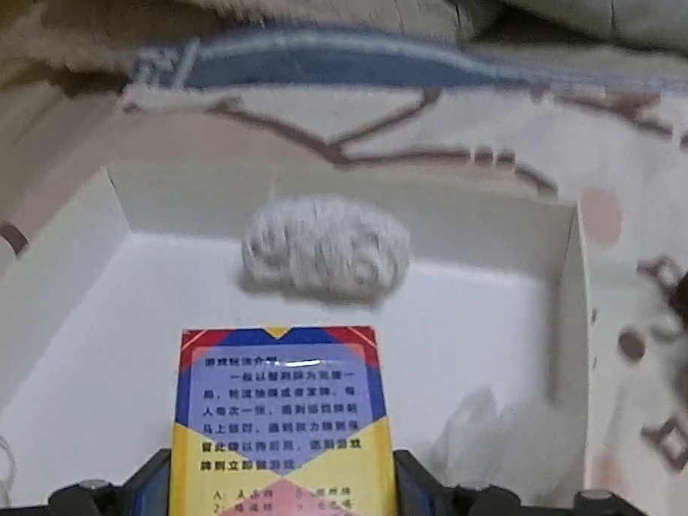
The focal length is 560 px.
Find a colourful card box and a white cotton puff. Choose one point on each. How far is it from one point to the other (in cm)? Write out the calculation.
Colourful card box: pixel (283, 494), depth ≈ 12.2 cm
White cotton puff: pixel (312, 244), depth ≈ 25.5 cm
Gap across the image ≈ 7.6 cm
Depth gap = 25.5 - 12.2 = 13.3 cm
Total distance = √(gap across the image² + depth gap²) = √(7.6² + 13.3²) = 15.3 cm
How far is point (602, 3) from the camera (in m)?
0.385
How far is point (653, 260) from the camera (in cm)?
24.6
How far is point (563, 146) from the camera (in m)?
0.304
